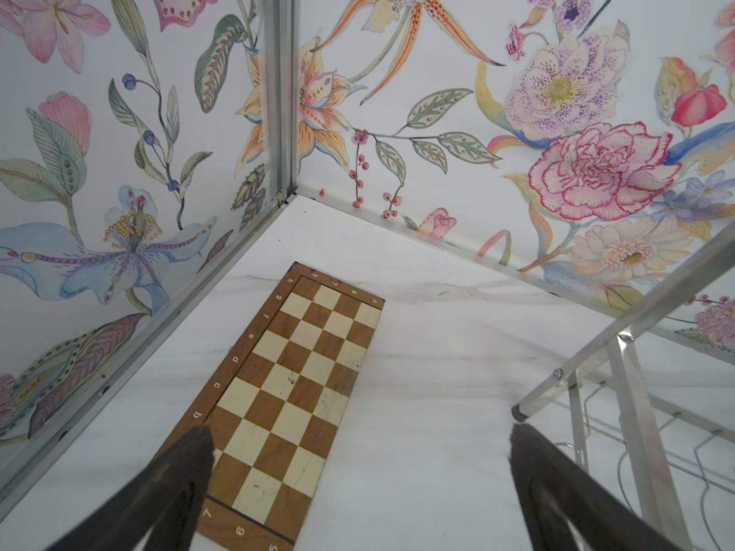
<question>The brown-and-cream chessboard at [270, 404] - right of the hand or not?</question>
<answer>nope</answer>
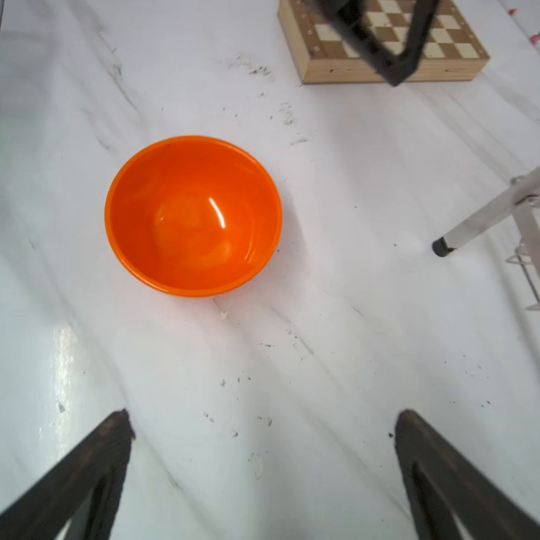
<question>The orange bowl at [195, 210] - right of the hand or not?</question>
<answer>nope</answer>
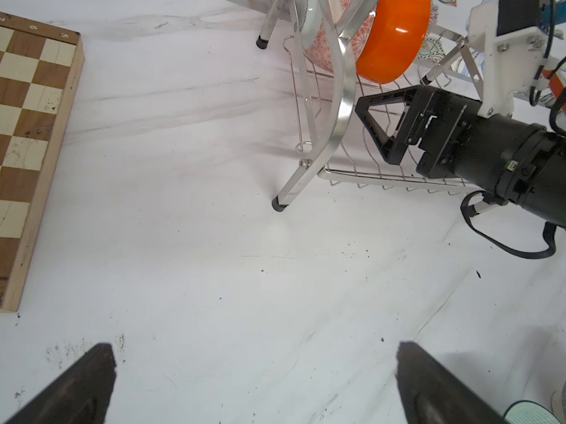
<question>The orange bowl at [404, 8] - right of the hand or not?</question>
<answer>yep</answer>
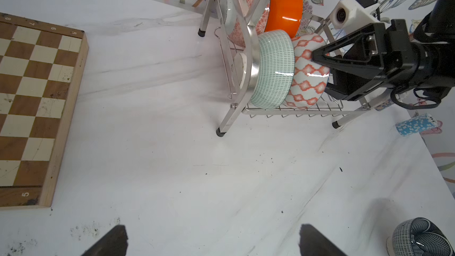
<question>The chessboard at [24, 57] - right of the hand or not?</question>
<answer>nope</answer>
